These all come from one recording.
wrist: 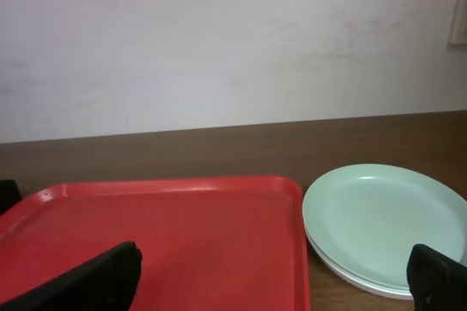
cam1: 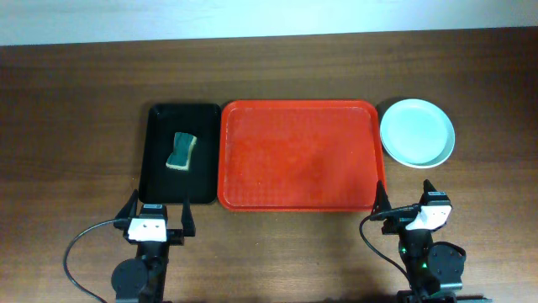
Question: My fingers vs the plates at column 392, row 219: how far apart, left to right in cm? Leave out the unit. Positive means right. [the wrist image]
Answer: 13.7

